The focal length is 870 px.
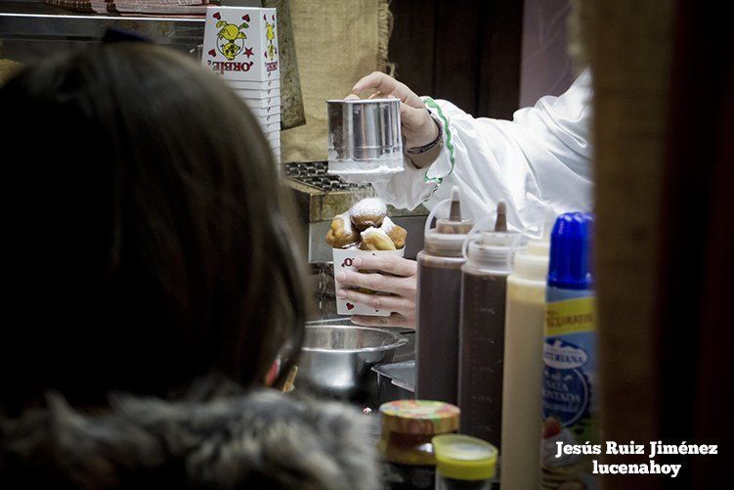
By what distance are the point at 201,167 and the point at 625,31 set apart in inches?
14.4

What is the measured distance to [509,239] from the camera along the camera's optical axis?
44.6 inches

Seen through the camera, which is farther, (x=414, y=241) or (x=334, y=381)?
(x=414, y=241)

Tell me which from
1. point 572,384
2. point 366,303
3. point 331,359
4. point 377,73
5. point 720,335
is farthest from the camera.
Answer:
point 377,73

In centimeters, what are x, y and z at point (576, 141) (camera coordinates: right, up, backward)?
(69, 34, -284)

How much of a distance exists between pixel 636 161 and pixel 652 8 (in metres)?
0.10

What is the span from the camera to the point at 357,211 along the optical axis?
2.25 m

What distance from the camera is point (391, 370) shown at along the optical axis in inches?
62.6

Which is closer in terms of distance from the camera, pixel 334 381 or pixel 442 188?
pixel 334 381

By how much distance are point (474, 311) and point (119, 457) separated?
22.8 inches

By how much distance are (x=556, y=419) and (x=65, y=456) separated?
0.58 meters

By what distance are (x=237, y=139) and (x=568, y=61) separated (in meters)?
3.65

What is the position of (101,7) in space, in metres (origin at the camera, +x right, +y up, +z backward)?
(-0.72, 0.65, -2.36)

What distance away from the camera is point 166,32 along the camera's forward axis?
94.2 inches

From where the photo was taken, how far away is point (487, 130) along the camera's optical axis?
2.75 metres

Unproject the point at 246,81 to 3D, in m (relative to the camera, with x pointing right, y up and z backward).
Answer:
(-0.28, 0.37, -1.99)

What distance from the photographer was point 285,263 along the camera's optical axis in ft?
2.64

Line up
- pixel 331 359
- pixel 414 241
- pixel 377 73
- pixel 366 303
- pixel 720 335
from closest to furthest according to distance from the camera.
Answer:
1. pixel 720 335
2. pixel 331 359
3. pixel 366 303
4. pixel 377 73
5. pixel 414 241

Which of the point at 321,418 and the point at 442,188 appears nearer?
the point at 321,418

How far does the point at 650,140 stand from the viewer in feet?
1.97

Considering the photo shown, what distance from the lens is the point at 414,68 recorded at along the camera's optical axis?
4.29 m

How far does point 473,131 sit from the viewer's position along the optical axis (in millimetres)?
2695

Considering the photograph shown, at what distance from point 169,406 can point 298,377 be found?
0.78 meters
